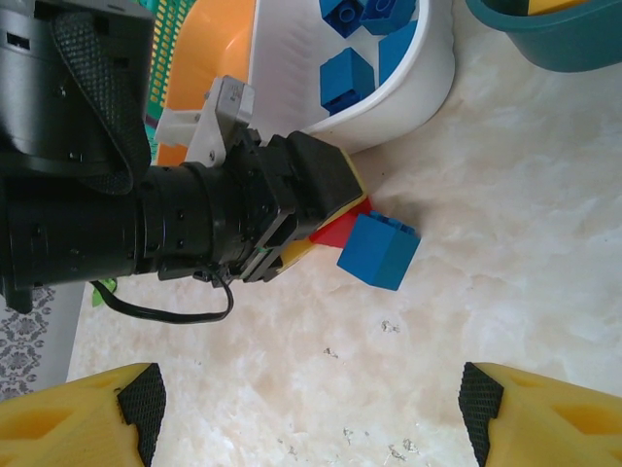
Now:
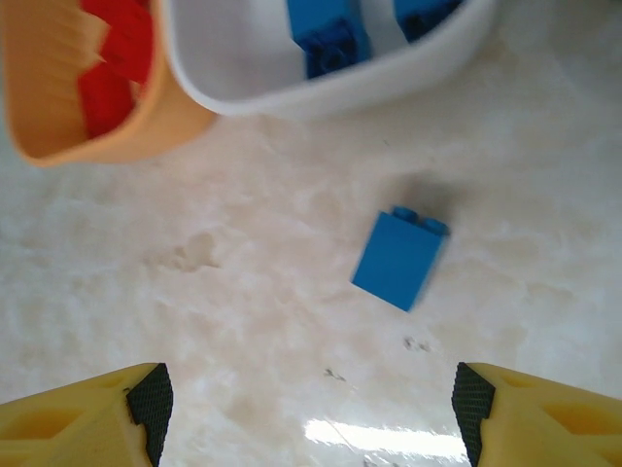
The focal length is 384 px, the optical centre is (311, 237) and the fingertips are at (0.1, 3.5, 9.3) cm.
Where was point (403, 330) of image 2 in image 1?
[382, 315]
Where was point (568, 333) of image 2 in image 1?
[500, 315]
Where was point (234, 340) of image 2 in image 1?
[268, 325]
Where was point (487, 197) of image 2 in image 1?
[446, 209]
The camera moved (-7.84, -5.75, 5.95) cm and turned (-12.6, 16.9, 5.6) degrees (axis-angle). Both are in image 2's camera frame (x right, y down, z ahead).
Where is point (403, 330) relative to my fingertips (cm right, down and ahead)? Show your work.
Match in image 1: (382, 315)
Lens distortion: small
Corrected for the turn = (382, 315) rotated by (12.6, -16.9, -5.6) degrees = (270, 227)
Disparity in x = 270 - 403 = -133 px
Pixels from centre = 270 - 311 = -41 px
Depth = (focal length * move right - pixels from centre * move ahead) / disparity = (384 * (-7.84) - (-41) * 5.95) / (-133) = (-3010.56 - (-243.95)) / (-133) = -2766.61 / (-133) = 20.8 cm
Right of the camera = (x - centre x) * depth / focal length = (403 - 311) * 20.8 / 384 = 5.0 cm
Down from the camera = (y - centre y) * depth / focal length = (330 - 237) * 20.8 / 384 = 5.0 cm
From the fingertips = (right, down, depth) - fingertips = (5.0, 5.0, 20.8) - (0.1, 3.5, 9.3) = (4.9, 1.5, 11.5) cm
Between the fingers? no
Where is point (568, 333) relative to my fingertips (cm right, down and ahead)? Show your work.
Match in image 1: (500, 315)
Lens distortion: small
Corrected for the turn = (500, 315) rotated by (12.6, -16.9, -5.6) degrees = (374, 214)
Disparity in x = 374 - 568 = -194 px
Pixels from centre = 374 - 311 = 63 px
Depth = (focal length * move right - pixels from centre * move ahead) / disparity = (384 * (-7.84) - 63 * 5.95) / (-194) = (-3010.56 - 374.85) / (-194) = -3385.41 / (-194) = 17.5 cm
Right of the camera ≈ 11.9 cm
Down from the camera ≈ 4.4 cm
From the fingertips = (right, down, depth) - fingertips = (11.9, 4.4, 17.5) - (0.1, 3.5, 9.3) = (11.8, 0.9, 8.2) cm
Between the fingers? no
